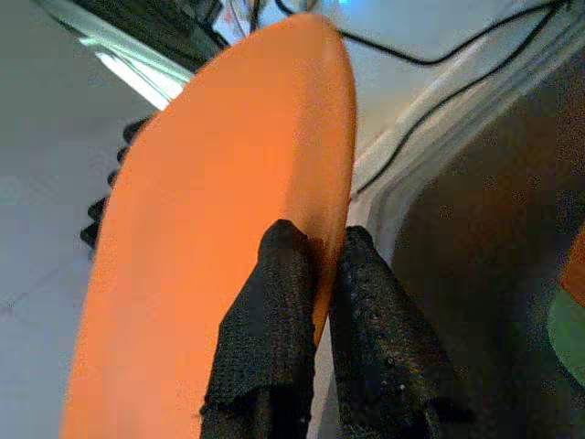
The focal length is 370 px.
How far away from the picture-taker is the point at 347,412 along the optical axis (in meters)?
0.065

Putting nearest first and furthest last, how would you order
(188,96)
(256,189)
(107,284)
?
(256,189), (188,96), (107,284)

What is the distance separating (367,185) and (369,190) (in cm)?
1.7

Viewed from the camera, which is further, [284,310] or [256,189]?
[256,189]

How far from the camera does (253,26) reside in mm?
416

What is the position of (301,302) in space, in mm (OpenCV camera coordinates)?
(2, 16, 67)

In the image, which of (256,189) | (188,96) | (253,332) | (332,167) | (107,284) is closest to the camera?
(253,332)

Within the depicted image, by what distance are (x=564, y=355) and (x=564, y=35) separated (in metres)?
0.259

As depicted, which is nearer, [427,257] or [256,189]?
[256,189]

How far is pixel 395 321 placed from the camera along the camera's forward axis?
0.063m

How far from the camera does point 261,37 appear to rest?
15.4 centimetres

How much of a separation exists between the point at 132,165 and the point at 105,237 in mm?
56

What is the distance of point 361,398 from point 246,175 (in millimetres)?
102

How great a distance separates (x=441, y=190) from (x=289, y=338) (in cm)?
31.6

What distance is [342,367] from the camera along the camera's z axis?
6.9 centimetres

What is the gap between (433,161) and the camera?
0.354 meters

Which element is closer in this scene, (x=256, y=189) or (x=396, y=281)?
(x=396, y=281)

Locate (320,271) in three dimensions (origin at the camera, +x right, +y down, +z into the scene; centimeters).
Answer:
(0.6, 1.3, 8.4)

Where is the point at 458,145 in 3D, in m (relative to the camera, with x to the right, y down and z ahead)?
(0.154, -0.064, 0.338)

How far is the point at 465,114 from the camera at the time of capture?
13.95 inches

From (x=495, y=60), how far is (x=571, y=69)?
88 mm

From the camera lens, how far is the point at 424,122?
42.1 cm

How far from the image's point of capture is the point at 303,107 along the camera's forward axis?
0.408 feet
